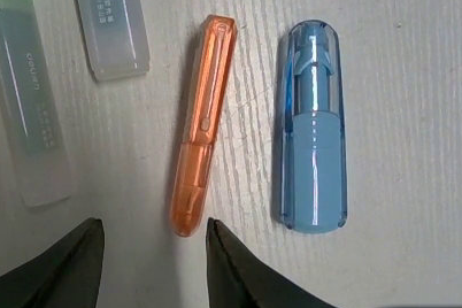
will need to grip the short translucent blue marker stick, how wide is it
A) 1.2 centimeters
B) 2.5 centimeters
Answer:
B
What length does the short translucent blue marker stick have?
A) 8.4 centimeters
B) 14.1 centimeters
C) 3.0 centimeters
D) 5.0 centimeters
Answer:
A
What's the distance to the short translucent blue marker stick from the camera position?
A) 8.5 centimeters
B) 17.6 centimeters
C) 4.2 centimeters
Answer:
B
